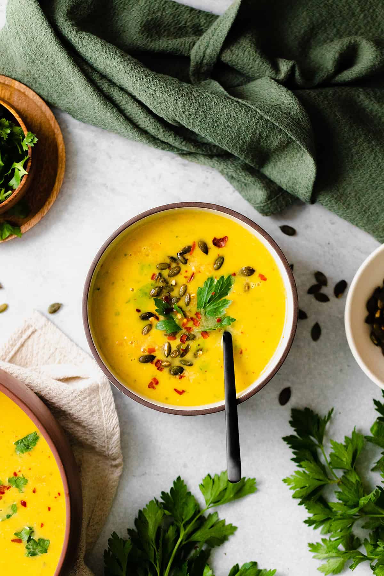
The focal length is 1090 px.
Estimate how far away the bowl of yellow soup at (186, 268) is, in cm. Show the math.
Edges: (82, 308), (298, 308)
Actual span across the view ≈ 16.1 cm
Span in the image = 298 - 82 = 216 px
Depth = focal length · actual span / span in the image = 1090 · 16.1 / 216 = 81.2 cm
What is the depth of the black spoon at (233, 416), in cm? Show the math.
Edges: (226, 330), (235, 483)
Actual span across the view ≈ 10.9 cm
Span in the image = √((235 - 226)² + (483 - 330)²) = 153 px
Depth = focal length · actual span / span in the image = 1090 · 10.9 / 153 = 77.7 cm
